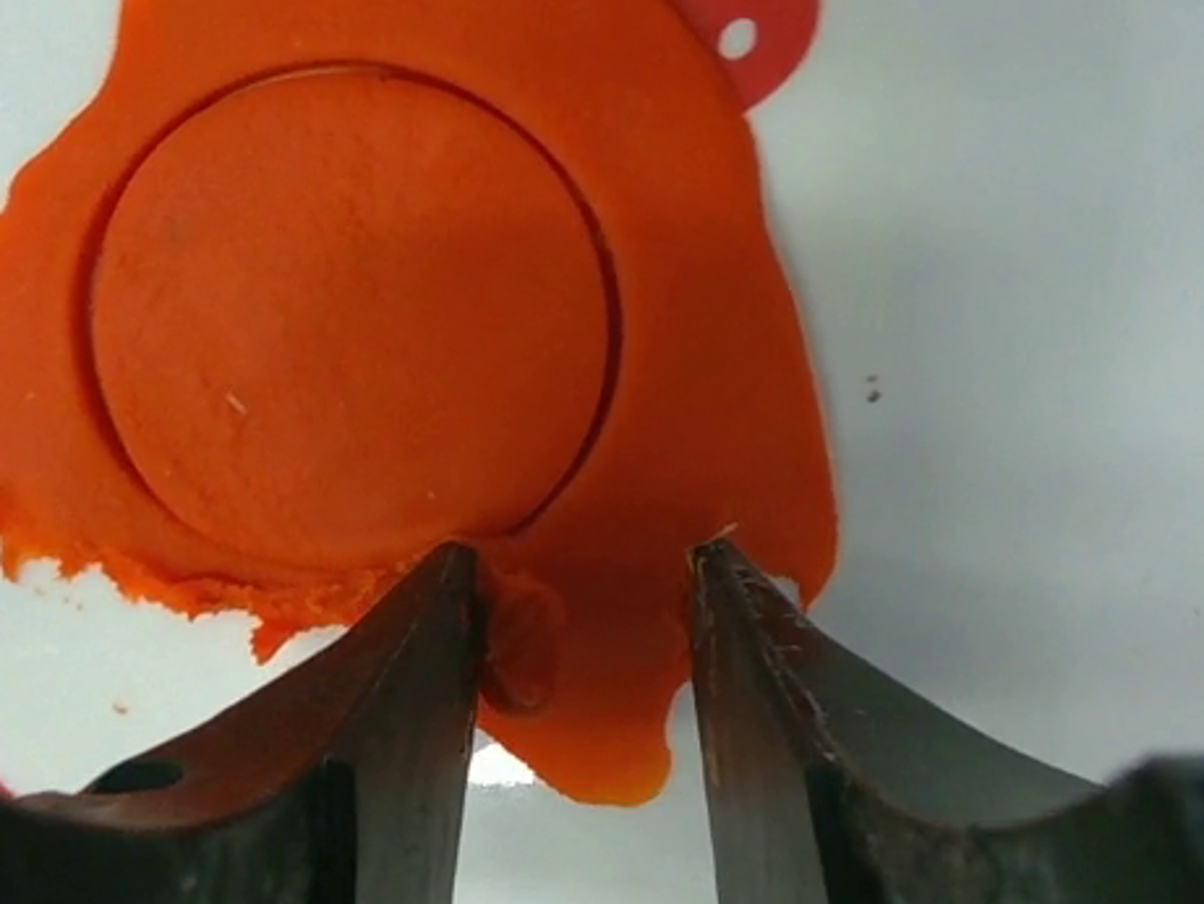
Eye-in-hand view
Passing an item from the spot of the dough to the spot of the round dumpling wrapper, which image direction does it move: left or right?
Left
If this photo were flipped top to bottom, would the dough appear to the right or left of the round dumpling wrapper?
Right
